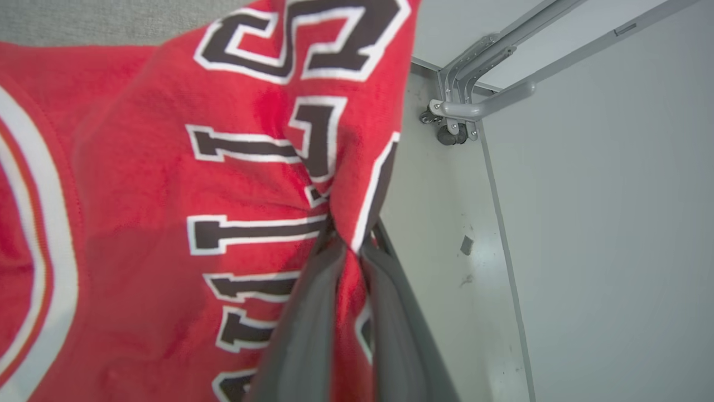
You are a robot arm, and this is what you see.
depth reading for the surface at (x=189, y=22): 171 mm
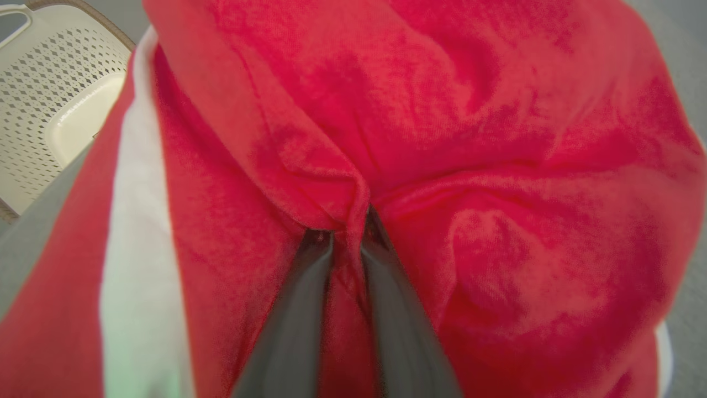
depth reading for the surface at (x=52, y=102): 428 mm
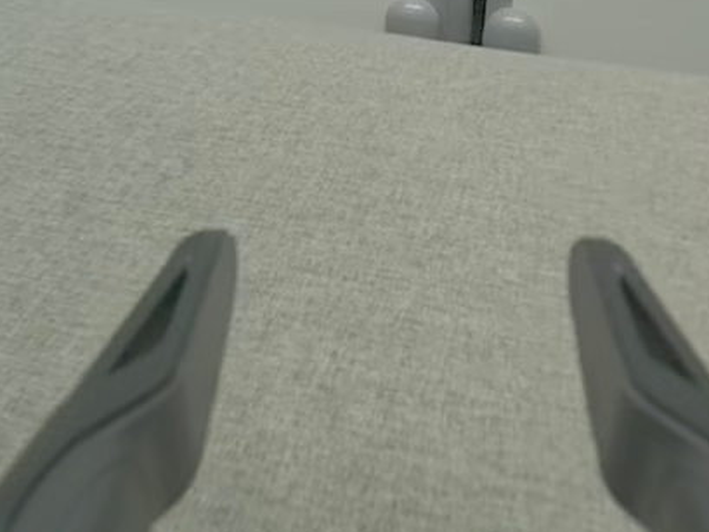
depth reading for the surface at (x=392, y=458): 154 mm
